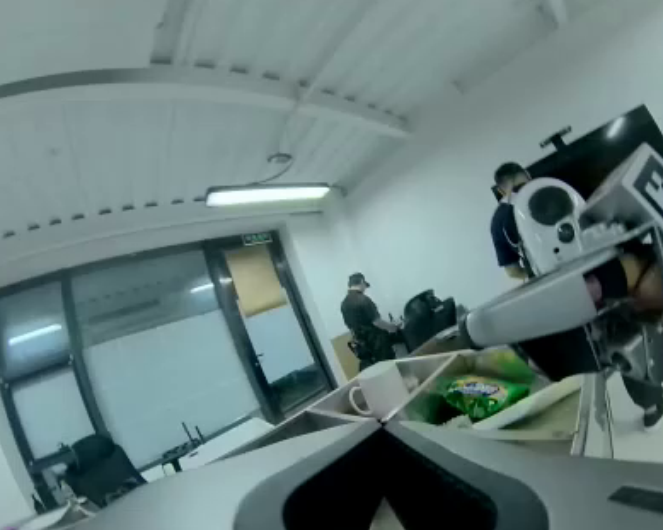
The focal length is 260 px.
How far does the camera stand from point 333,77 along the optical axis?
6.486 feet

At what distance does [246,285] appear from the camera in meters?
3.171

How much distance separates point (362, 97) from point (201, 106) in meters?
1.441

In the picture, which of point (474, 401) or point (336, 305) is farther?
point (336, 305)

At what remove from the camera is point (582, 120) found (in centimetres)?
145.9

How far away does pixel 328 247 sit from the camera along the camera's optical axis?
3687mm

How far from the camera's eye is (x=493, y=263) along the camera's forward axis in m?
2.266

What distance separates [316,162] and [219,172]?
3.614 ft

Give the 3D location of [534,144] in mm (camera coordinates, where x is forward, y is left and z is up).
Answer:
(1832, -1814, 1200)

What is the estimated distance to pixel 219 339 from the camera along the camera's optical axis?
2818mm

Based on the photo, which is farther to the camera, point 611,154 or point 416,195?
point 416,195

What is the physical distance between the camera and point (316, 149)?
109.85 inches

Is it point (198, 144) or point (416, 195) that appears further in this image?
point (416, 195)

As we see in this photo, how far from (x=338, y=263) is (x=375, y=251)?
0.561 m

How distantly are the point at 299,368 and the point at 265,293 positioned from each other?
1020 millimetres

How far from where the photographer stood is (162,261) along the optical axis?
2.809 m

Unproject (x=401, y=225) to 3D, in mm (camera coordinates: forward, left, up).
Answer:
(3127, -860, 504)

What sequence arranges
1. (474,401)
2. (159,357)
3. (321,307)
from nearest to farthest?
(474,401) < (159,357) < (321,307)

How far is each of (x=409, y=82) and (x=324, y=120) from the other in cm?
92.6

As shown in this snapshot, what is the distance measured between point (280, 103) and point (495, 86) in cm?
209.1

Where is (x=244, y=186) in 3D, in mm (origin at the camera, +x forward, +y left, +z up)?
(2256, 770, 687)

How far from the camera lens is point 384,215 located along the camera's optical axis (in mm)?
3318

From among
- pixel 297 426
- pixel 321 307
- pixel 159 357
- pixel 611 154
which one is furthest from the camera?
pixel 321 307
